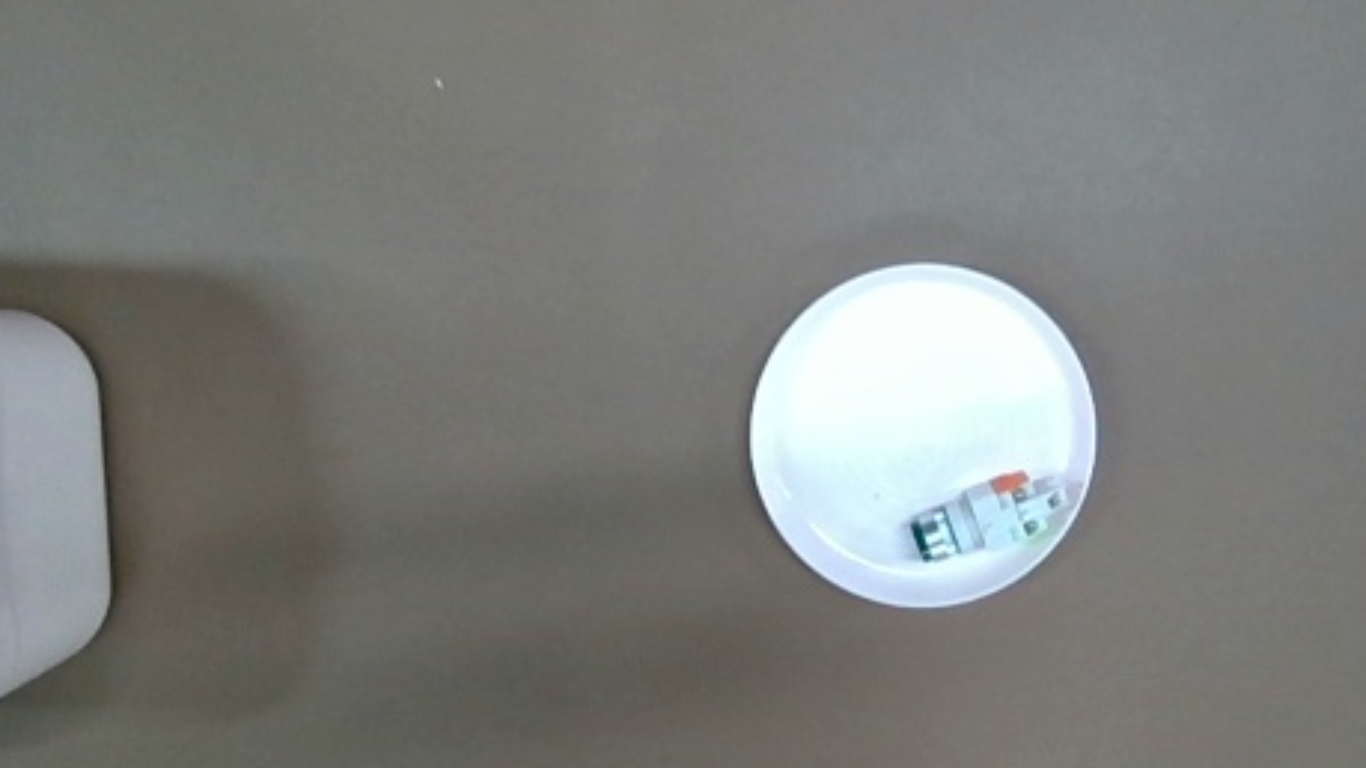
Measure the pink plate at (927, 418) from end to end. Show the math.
Physical size: about 18.8 cm
Endpoints: (768, 514), (1079, 358)
Size in pixels = sqrt((1079 - 768)^2 + (514 - 358)^2) = 348 px
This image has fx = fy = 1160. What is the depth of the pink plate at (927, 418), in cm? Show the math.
Distance from the camera = focal length * physical size / size in pixels = 1160 * 18.8 / 348 = 62.7 cm
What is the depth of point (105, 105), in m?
0.618
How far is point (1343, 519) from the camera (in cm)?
63.7
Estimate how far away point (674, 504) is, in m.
0.641
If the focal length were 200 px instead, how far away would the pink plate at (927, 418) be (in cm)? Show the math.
Distance from the camera = focal length * physical size / size in pixels = 200 * 18.8 / 348 = 10.8 cm
